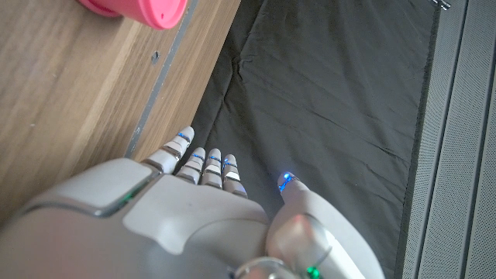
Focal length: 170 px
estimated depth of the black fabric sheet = 62.7 centimeters.
